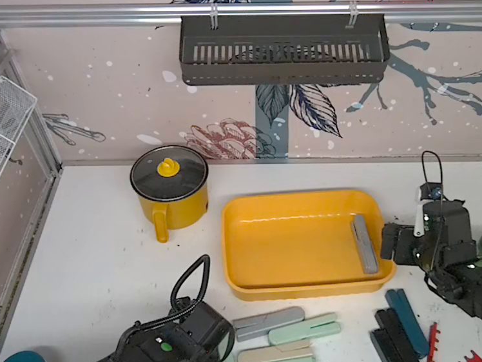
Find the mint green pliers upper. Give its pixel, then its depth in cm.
(329, 322), 92.1 cm
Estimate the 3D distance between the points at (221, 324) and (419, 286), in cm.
50.1
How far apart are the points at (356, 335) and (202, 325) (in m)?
0.382
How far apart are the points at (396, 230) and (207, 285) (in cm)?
34.8
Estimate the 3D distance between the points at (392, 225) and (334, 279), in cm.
20.7
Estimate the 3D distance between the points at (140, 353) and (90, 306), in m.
0.429
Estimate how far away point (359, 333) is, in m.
0.926
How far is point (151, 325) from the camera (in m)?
0.675
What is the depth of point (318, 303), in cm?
97.4
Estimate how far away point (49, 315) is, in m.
0.963
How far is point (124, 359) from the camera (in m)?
0.585
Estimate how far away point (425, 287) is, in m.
0.995
